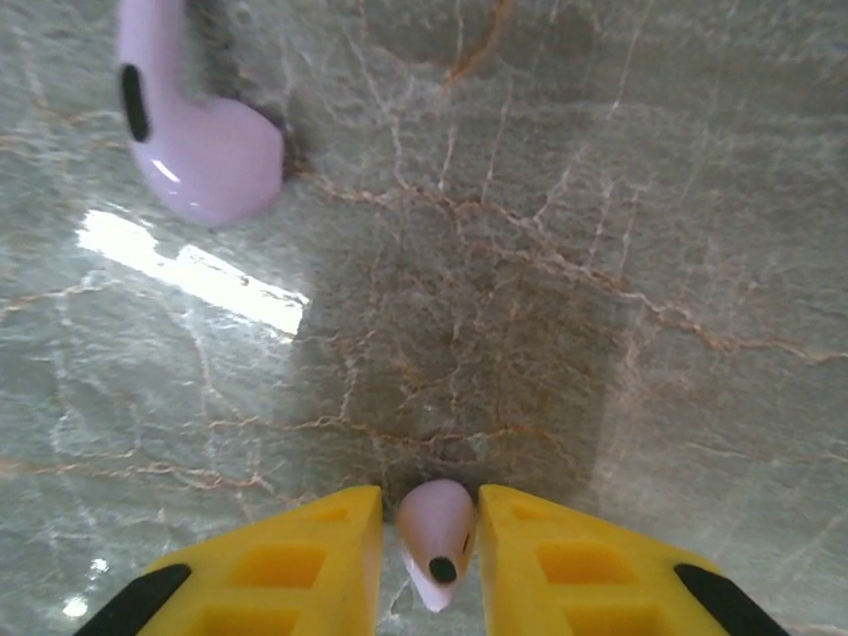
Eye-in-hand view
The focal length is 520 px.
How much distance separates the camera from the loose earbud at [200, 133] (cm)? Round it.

6 centimeters

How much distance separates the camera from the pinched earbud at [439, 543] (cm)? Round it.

8 centimeters

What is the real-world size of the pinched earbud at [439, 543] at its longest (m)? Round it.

0.02 meters

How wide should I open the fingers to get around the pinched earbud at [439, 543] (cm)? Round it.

1 centimeter

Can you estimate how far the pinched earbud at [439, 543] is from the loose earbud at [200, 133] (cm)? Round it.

7 centimeters

